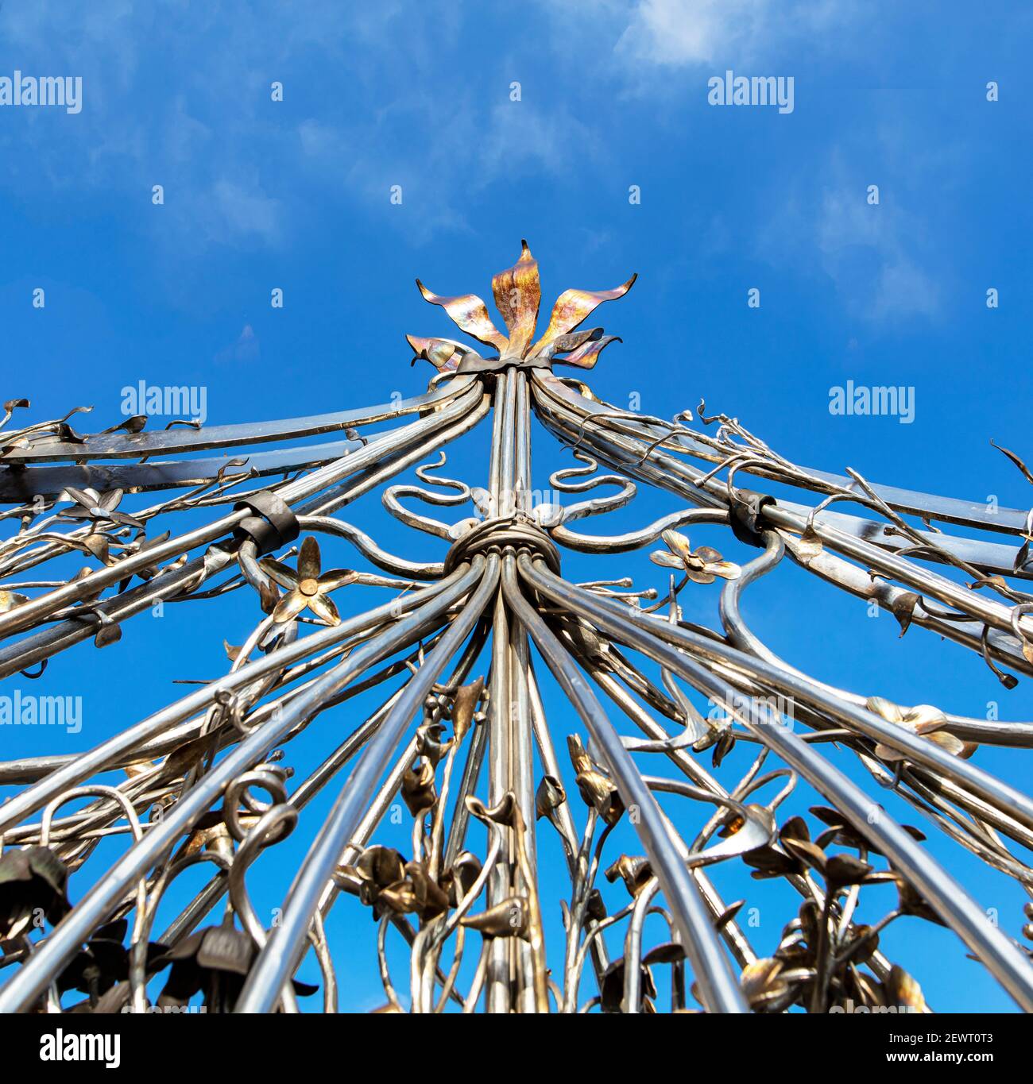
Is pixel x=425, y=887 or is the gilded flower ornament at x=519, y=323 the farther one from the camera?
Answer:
The gilded flower ornament at x=519, y=323.
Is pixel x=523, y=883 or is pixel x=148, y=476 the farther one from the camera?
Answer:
Pixel x=148, y=476.
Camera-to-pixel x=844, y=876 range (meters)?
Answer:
1.21 meters.
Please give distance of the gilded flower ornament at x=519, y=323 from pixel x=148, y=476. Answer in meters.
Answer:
0.56 meters.
